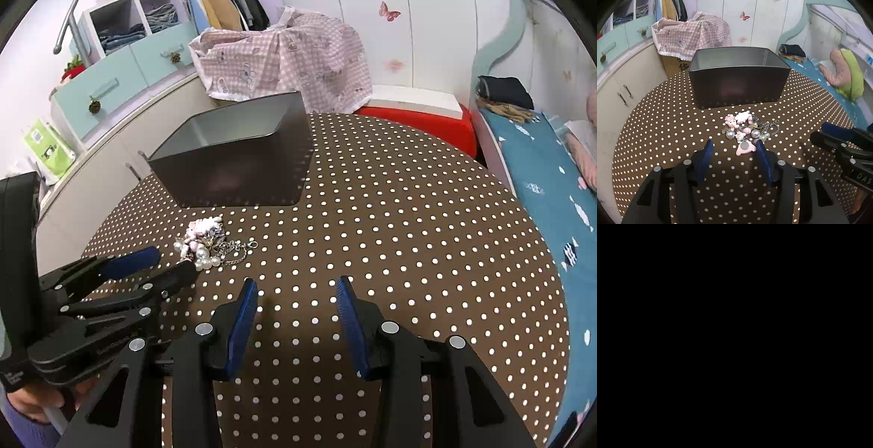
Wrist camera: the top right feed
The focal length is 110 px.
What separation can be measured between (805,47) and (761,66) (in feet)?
5.61

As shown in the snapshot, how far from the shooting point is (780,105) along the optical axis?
0.18m

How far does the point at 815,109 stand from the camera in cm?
17.6

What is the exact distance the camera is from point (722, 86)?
0.14 m

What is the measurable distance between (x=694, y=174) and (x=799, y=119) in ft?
0.56

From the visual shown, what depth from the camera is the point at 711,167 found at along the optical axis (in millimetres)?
110

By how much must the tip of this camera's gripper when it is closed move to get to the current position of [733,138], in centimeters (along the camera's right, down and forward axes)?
(-0.3, -0.5, 0.4)

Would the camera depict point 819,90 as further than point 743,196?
Yes

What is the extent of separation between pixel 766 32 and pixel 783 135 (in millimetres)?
1507

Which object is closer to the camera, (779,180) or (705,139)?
(779,180)

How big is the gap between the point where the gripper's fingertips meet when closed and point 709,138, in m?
0.03

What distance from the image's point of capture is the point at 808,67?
103.7 cm

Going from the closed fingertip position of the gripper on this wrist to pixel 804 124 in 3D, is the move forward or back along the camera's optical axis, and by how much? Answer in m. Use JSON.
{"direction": "forward", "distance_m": 0.021}

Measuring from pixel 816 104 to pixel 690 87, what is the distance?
0.897ft

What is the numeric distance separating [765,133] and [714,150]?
6.9 centimetres

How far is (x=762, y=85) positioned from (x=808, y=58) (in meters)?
1.80

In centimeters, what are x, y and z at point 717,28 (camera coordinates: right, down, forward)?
(-16.9, -82.4, 74.9)

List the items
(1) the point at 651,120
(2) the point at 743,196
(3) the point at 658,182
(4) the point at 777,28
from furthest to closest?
(4) the point at 777,28 > (1) the point at 651,120 > (2) the point at 743,196 > (3) the point at 658,182

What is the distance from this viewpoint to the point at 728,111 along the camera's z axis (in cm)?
16.3

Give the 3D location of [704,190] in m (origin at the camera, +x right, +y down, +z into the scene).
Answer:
(-0.035, 0.082, 0.092)

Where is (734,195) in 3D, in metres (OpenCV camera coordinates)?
(-0.001, 0.086, 0.091)

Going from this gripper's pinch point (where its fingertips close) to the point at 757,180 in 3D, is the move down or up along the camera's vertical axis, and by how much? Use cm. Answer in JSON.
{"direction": "down", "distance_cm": 3.8}

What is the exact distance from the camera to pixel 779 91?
0.528 feet

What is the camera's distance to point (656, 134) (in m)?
0.13

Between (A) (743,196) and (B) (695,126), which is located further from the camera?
(B) (695,126)

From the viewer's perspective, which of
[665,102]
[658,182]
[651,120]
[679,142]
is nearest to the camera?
[658,182]

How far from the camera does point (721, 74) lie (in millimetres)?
121
